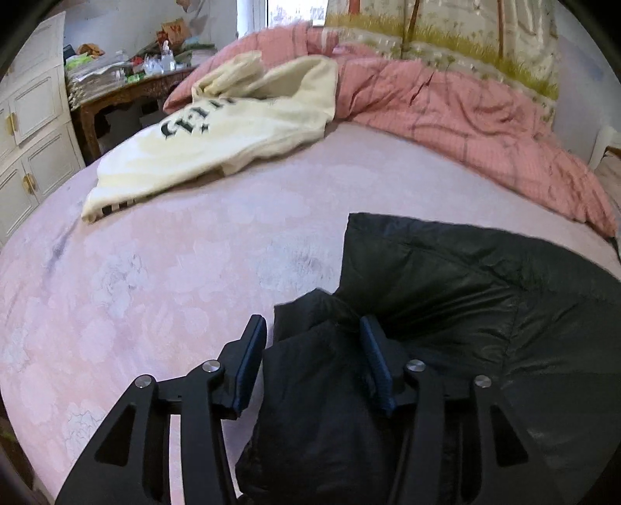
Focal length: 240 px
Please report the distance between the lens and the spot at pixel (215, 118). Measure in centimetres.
About 30.4 cm.
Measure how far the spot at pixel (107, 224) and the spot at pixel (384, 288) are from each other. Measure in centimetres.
About 31.9 cm.
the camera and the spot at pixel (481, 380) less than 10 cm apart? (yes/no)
Yes.
